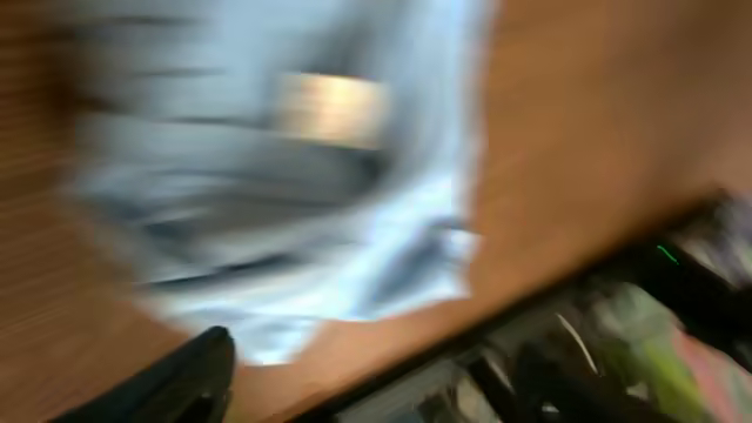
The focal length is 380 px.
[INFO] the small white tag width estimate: 3.3 cm
